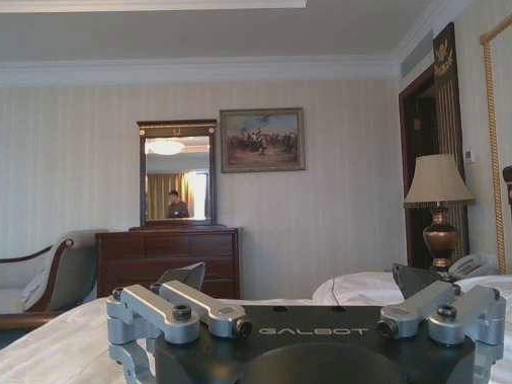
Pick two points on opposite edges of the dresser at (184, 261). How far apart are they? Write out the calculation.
True size ≈ 112.4 cm
Edge pixels: (98, 261), (238, 261)
Size in pixels = 238 - 98 = 140 px
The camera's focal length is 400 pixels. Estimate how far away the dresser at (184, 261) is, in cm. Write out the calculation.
Depth = focal length * true size / size in pixels = 400 * 112.4 / 140 = 321.1 cm
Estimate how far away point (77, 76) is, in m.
3.75
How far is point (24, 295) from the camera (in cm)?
300.2
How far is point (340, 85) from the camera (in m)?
3.86
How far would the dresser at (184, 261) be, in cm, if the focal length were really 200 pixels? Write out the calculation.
Depth = focal length * true size / size in pixels = 200 * 112.4 / 140 = 160.6 cm
